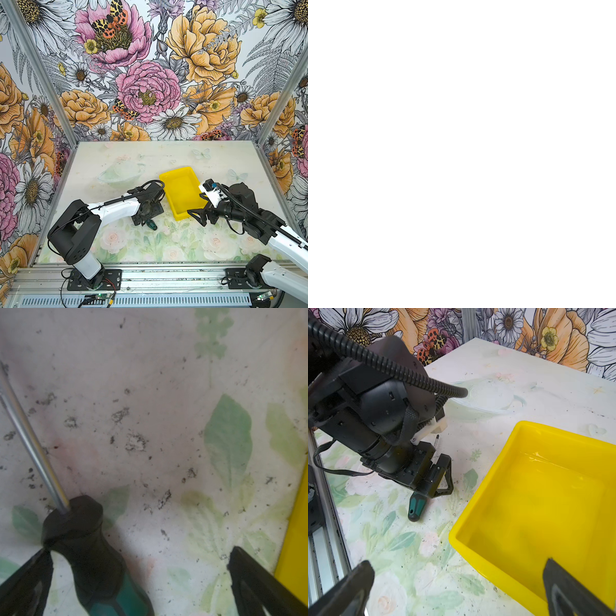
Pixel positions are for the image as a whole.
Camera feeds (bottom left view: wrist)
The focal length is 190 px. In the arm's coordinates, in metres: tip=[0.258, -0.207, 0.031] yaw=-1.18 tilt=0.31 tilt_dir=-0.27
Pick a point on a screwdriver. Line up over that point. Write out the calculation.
Screwdriver: at (84, 552)
Going straight down, the gripper lands at: (136, 537)
Error right in the image: about -0.027 m
Error up in the image: about 0.010 m, ignoring height (the point only appears below the landing spot because of the viewpoint)
Image right, in the arm's axes = (cos(yaw), sin(yaw)) = (cos(-1.18), sin(-1.18)) = (0.381, -0.925)
Image up, in the arm's axes = (-sin(yaw), cos(yaw)) = (0.925, 0.381)
Move = error right * image right + error up * image up = -0.027 * (0.381, -0.925) + 0.010 * (0.925, 0.381) = (-0.001, 0.029) m
Target = tip + move = (0.258, -0.207) + (-0.001, 0.029) = (0.257, -0.178) m
Length of the move = sqrt((-0.001)^2 + 0.029^2) = 0.029 m
Lined up to begin with (within 0.02 m)? 0.029 >= 0.02, so no
